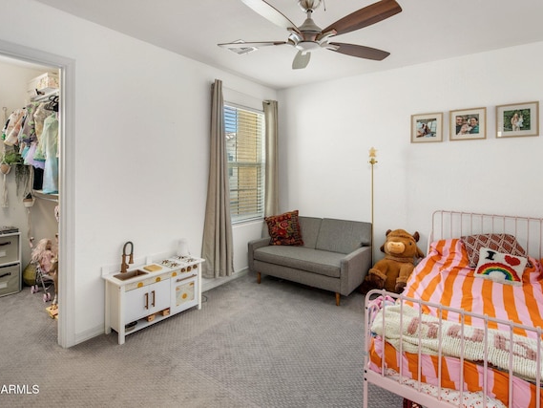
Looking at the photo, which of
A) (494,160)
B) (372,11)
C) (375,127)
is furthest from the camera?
(375,127)

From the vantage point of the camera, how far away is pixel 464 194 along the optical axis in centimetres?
340

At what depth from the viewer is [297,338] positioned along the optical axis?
269 centimetres

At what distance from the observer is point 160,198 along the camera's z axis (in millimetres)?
3217

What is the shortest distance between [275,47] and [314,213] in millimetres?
2283

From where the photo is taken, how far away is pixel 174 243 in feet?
11.1

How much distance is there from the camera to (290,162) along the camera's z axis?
185 inches

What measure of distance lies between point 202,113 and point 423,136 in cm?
253

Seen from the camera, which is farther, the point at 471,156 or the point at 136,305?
the point at 471,156

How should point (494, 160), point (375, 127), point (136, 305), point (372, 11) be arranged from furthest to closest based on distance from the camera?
1. point (375, 127)
2. point (494, 160)
3. point (136, 305)
4. point (372, 11)

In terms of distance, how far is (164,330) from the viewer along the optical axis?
2.82m

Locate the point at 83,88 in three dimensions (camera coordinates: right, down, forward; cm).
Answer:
(-151, -93, 257)

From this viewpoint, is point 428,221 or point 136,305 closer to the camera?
point 136,305

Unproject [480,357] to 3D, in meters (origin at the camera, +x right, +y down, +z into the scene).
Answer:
(0.95, 0.70, 1.42)

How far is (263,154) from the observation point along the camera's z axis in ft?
15.3

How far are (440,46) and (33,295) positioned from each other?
16.4 ft

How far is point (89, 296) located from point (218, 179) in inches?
67.4

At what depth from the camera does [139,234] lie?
3.05m

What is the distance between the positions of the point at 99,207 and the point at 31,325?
4.16 ft

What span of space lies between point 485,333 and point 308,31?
1869mm

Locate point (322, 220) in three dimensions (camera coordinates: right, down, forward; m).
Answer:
(0.69, 0.22, 4.26)

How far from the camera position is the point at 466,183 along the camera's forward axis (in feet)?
11.1

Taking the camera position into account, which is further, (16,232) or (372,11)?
(16,232)
